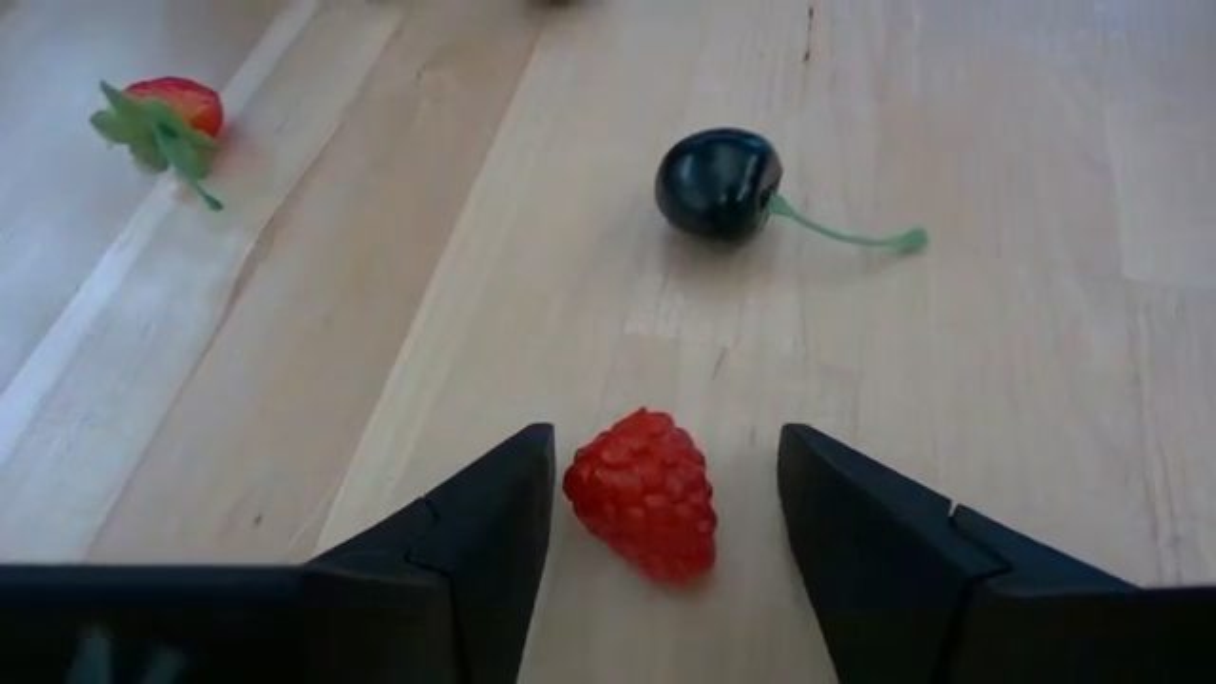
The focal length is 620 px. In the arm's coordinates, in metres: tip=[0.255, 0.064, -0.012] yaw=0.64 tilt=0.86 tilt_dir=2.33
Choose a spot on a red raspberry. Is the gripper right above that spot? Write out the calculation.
Red raspberry: pixel (646, 493)
Going straight down, the gripper lands at: (670, 455)
Error right in the picture ≈ -0.003 m
Error up in the picture ≈ -0.009 m
Picture right, in the arm's axes = (cos(yaw), sin(yaw)) = (cos(0.64), sin(0.64)) = (0.802, 0.597)
Picture up, in the arm's axes = (-sin(yaw), cos(yaw)) = (-0.597, 0.802)
Move = error right × picture right + error up × picture up = -0.003 × (0.802, 0.597) + (-0.009) × (-0.597, 0.802) = (0.003, -0.009) m
Goal = tip + move = (0.255, 0.064) + (0.003, -0.009) = (0.258, 0.055) m
Length of the move = √(0.003² + (-0.009)²) = 0.009 m
Lined up (within 0.02 m)? 0.009 < 0.02, so yes
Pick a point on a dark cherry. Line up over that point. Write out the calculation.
Dark cherry: pixel (719, 185)
Going straight down, the gripper lands at: (670, 455)
Error right in the picture ≈ 0.014 m
Error up in the picture ≈ 0.048 m
Picture right, in the arm's axes = (cos(yaw), sin(yaw)) = (cos(0.64), sin(0.64)) = (0.802, 0.597)
Picture up, in the arm's axes = (-sin(yaw), cos(yaw)) = (-0.597, 0.802)
Move = error right × picture right + error up × picture up = 0.014 × (0.802, 0.597) + 0.048 × (-0.597, 0.802) = (-0.017, 0.047) m
Goal = tip + move = (0.255, 0.064) + (-0.017, 0.047) = (0.238, 0.111) m
Length of the move = √((-0.017)² + 0.047²) = 0.050 m
Lined up before moving (within 0.02 m)? 0.050 ≥ 0.02, so no
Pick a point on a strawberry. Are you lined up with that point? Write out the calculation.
Strawberry: pixel (170, 109)
Going straight down, the gripper lands at: (670, 455)
Error right in the picture ≈ -0.121 m
Error up in the picture ≈ 0.092 m
Picture right, in the arm's axes = (cos(yaw), sin(yaw)) = (cos(0.64), sin(0.64)) = (0.802, 0.597)
Picture up, in the arm's axes = (-sin(yaw), cos(yaw)) = (-0.597, 0.802)
Move = error right × picture right + error up × picture up = -0.121 × (0.802, 0.597) + 0.092 × (-0.597, 0.802) = (-0.152, 0.002) m
Goal = tip + move = (0.255, 0.064) + (-0.152, 0.002) = (0.103, 0.066) m
Length of the move = √((-0.152)² + 0.002²) = 0.152 m
Lined up (within 0.02 m)? 0.152 ≥ 0.02, so no
